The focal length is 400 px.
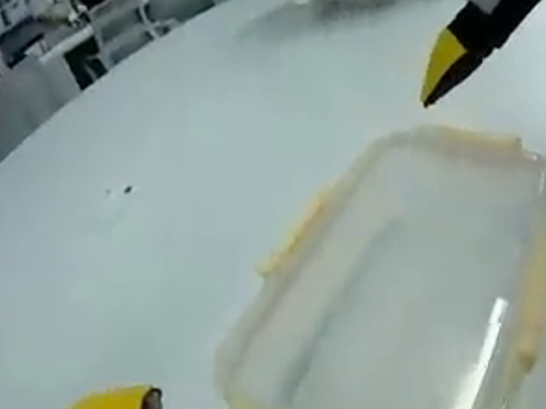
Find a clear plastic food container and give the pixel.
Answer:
[401, 309]

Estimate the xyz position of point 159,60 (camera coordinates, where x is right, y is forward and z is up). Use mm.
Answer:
(-269, 825, 311)

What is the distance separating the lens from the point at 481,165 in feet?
0.872

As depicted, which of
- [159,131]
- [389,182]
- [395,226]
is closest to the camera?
[395,226]

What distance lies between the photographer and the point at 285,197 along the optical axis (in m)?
0.317

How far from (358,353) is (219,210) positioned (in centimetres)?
17.9

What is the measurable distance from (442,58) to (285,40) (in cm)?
47.8

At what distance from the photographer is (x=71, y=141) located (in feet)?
2.123

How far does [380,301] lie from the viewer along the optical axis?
217mm

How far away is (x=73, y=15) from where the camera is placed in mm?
2773

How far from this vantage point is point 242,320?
0.241 m

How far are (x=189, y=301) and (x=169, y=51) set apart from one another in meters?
0.750

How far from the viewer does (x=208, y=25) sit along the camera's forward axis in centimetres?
94.4

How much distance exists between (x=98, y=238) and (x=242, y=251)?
0.180 metres

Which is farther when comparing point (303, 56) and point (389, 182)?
point (303, 56)

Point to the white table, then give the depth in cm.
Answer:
[135, 297], 29.2 cm

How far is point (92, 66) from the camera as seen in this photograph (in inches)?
103.44

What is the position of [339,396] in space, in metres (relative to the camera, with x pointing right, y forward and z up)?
(0.029, 0.184, -0.098)

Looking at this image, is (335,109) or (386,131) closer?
(386,131)
